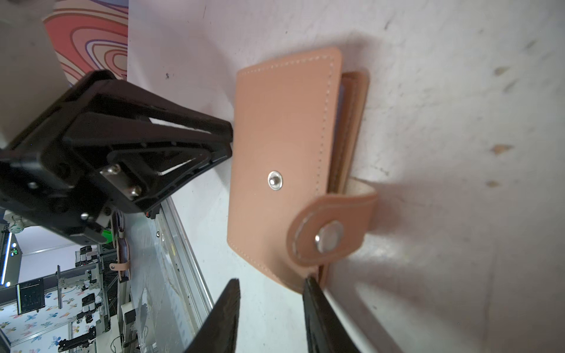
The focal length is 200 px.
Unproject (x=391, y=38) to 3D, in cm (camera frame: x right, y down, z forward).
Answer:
(4.3, -4.7, 7.1)

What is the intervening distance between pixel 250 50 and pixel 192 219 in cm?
17.7

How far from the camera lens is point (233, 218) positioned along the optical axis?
0.13 m

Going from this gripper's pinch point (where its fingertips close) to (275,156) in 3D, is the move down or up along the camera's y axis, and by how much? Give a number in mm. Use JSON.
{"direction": "up", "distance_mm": 59}

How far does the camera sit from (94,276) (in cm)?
239.1

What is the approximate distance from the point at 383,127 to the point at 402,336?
0.08 m

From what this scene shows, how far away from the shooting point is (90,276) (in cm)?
234.9

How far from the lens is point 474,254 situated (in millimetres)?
61

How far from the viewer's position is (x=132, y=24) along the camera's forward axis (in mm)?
395

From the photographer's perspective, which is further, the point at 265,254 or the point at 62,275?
the point at 62,275

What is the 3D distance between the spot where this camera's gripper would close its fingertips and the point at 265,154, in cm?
6.1

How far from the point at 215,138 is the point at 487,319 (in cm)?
13.3

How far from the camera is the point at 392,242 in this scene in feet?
0.25

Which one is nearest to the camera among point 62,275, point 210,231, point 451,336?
point 451,336

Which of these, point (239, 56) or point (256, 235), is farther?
point (239, 56)

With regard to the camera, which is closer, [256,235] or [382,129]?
[382,129]

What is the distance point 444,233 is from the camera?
66mm

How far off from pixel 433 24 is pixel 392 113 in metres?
0.03

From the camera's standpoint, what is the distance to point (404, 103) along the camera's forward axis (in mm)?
70

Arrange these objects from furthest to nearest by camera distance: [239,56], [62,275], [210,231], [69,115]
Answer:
[62,275] → [210,231] → [239,56] → [69,115]

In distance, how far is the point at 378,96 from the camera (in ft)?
0.25

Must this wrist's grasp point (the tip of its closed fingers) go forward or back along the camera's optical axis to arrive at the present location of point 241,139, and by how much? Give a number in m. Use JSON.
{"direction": "forward", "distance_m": 0.020}

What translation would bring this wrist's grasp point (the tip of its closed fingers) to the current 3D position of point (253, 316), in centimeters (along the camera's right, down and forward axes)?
(-1.3, 5.0, 5.7)

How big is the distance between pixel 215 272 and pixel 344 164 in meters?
0.17

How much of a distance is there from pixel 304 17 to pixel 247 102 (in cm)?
4.8

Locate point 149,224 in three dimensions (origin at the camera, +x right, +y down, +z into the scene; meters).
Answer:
(-0.229, 0.084, 0.373)

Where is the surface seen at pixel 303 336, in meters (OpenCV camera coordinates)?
(0.019, 0.088, 0.115)
